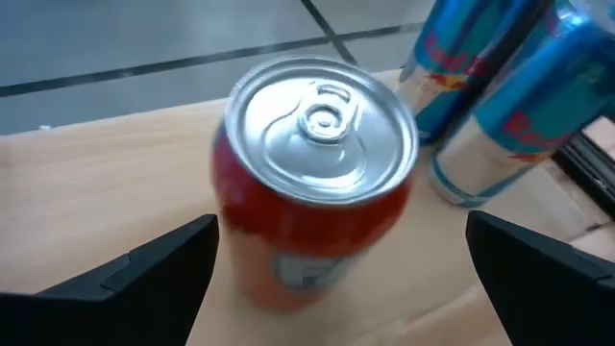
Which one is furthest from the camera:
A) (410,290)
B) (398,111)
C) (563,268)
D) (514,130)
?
(410,290)

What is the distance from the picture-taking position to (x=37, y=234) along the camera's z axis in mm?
173

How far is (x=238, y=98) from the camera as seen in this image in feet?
0.31

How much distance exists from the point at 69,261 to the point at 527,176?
32.3 cm

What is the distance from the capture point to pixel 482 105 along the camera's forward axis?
17.6 centimetres

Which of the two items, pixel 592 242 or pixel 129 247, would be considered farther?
pixel 592 242

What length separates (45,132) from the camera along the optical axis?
209 millimetres

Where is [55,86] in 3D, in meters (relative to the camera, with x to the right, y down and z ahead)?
(-1.211, -0.426, 1.467)

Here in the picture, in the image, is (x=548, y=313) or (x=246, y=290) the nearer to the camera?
(x=548, y=313)

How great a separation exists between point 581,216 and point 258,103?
0.891 feet

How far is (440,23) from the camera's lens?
184 mm

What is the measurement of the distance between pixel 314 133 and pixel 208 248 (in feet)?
0.16

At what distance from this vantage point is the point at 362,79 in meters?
0.11

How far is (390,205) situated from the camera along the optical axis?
0.09 m

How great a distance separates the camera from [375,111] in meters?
0.10

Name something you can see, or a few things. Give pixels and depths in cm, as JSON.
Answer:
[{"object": "red can", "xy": [312, 183], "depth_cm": 8.6}]

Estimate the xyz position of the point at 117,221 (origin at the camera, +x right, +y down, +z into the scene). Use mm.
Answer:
(-114, 27, 184)
